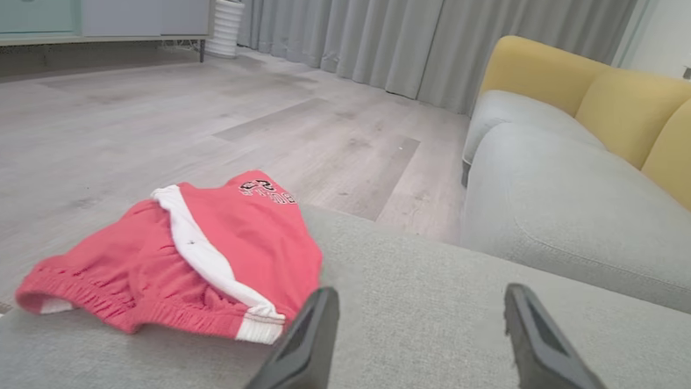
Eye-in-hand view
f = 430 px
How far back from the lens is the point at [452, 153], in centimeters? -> ~242.4 cm
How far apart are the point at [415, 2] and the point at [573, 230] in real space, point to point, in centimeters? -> ~339.9 cm
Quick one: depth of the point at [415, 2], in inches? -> ~144.3 in
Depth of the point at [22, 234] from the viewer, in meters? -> ~0.991 m
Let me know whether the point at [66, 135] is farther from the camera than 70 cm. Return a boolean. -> true
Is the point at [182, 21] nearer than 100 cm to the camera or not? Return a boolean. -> false
